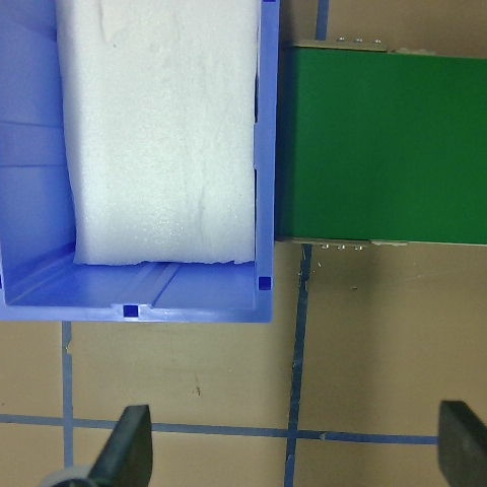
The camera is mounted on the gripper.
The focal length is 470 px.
Operator: With depth held fixed, what translation aligns the gripper with the blue bin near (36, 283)? (in centimeters) Reply in plain English.
Robot: Aligning the claw with the blue bin in the gripper frame takes 18.7 centimeters to the left and 0.3 centimeters up.
Operator: Can you tell how far the blue bin is from the camera? (in centimeters) Reply in plain English.
Robot: The camera sees the blue bin at a depth of 37.2 centimeters.
